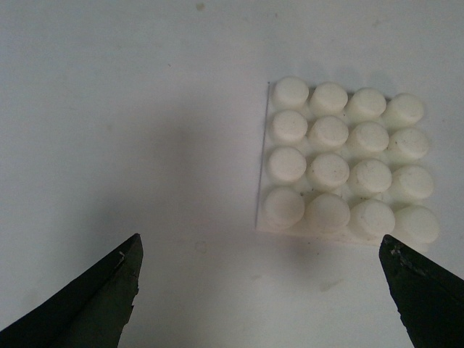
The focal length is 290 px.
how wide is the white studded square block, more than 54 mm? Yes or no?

Yes

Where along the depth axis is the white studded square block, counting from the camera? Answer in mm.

205 mm

